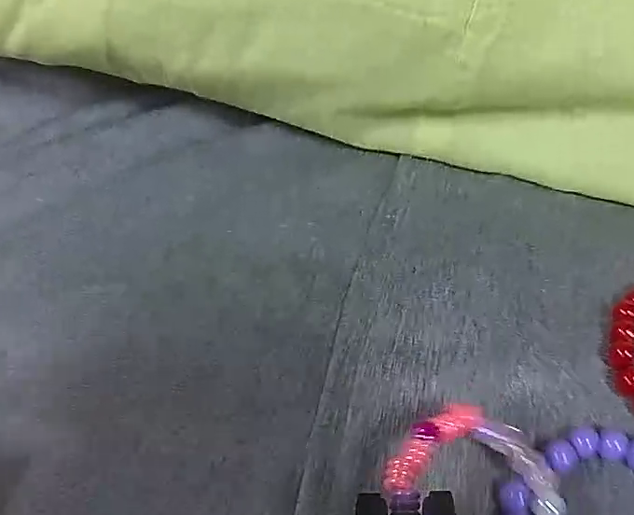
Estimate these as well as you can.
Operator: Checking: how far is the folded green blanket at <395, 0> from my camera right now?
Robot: Approx. 8.2 inches.
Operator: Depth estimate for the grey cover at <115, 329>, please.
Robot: Approx. 7.3 inches.
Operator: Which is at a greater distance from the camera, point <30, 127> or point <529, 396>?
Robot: Point <30, 127>.
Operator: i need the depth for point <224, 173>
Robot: Approx. 9.6 inches.
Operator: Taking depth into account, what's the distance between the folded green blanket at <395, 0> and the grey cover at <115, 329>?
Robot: Approx. 6.3 inches.
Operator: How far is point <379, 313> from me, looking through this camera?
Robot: Approx. 7.3 inches.
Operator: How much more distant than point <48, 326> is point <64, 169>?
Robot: Approx. 2.6 inches.
